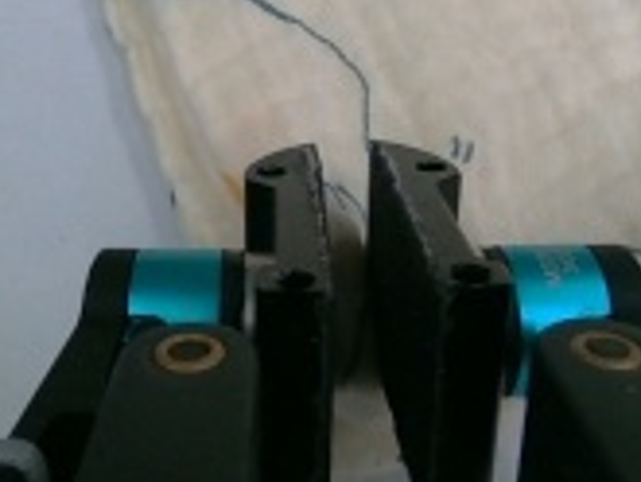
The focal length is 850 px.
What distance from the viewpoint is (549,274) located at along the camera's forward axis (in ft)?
0.265

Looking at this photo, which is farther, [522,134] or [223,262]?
[522,134]

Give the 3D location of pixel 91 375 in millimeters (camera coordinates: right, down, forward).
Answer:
(-20, 12, 74)

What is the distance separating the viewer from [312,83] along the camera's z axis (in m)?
0.127

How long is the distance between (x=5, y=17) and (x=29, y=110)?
0.81 inches

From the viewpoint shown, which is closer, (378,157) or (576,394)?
(576,394)

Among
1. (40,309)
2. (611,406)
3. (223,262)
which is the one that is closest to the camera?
(611,406)

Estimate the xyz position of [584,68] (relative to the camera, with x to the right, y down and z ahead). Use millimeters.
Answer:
(39, -26, 127)

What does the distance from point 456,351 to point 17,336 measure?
6.6cm

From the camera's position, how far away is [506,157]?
121 mm

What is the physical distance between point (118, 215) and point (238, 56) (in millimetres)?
31

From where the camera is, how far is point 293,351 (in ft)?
0.246

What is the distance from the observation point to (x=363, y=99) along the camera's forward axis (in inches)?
4.95

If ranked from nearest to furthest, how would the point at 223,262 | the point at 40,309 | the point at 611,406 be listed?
the point at 611,406 < the point at 223,262 < the point at 40,309

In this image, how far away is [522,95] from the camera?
12.5cm

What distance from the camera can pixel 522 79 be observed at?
0.126 m

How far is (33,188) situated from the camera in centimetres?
12.4

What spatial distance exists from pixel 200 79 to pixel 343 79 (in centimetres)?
2.2

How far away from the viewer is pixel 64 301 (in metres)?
0.116

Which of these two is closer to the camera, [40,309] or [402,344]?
[402,344]

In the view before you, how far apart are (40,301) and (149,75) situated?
39 millimetres

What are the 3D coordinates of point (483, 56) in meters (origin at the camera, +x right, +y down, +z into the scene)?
(0.024, -0.028, 0.128)

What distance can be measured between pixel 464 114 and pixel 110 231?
2.12 inches
